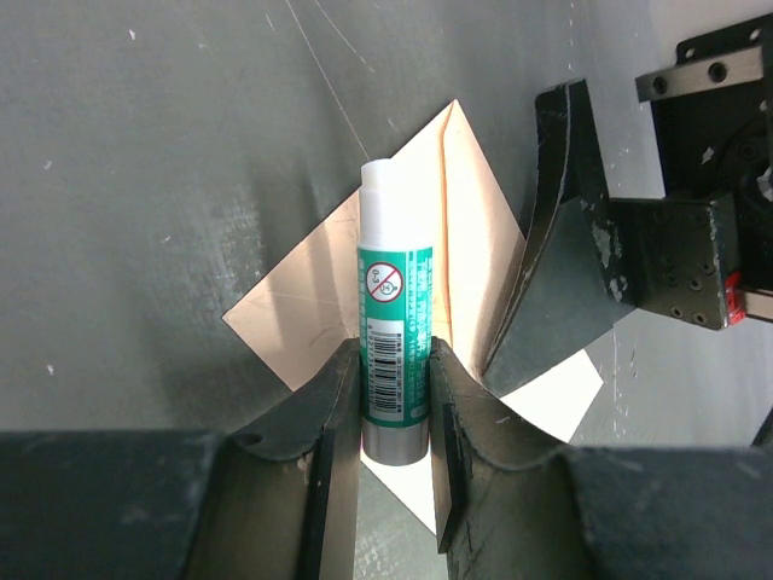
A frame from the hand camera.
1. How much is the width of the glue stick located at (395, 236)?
Roughly 18 millimeters.
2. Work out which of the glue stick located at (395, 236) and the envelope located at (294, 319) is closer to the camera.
The glue stick.
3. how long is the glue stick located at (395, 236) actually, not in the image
It's about 79 millimeters long.
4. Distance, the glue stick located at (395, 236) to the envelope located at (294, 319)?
Close to 47 millimeters.
